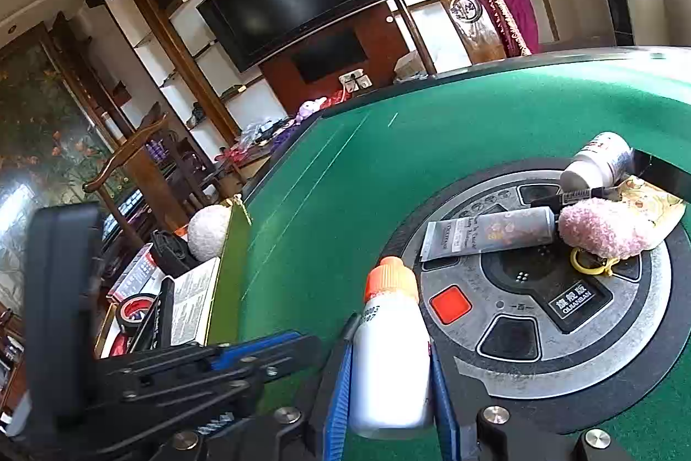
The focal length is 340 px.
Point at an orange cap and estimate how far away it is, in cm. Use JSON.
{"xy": [392, 279], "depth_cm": 13.2}
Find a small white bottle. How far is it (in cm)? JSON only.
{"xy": [596, 163], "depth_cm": 19.8}
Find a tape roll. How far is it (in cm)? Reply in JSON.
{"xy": [134, 311], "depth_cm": 29.4}
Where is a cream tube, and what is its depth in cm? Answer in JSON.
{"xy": [488, 232], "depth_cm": 22.4}
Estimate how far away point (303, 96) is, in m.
2.224
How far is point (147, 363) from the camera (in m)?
0.142
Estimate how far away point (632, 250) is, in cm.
15.2
